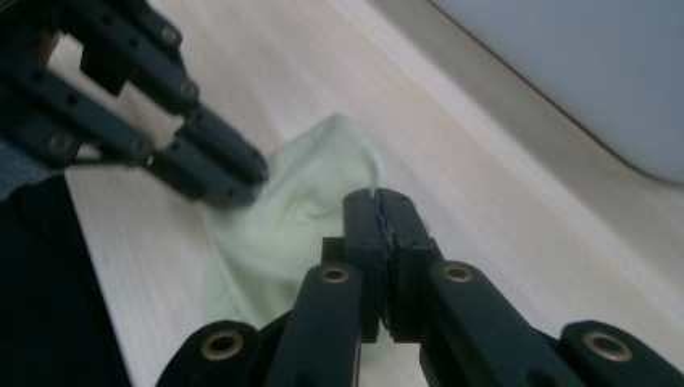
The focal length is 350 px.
Input: i need the depth for the cloth at column 299, row 210
Output: 17.0 cm
Input: What's the camera's distance to the point at column 500, row 223?
Output: 16.1 cm
Input: Distance of the point at column 499, row 126 from the lens?
Output: 18.4 cm
Input: in the picture how much farther away the point at column 433, row 21 is than the point at column 329, row 223
Output: 5.6 cm
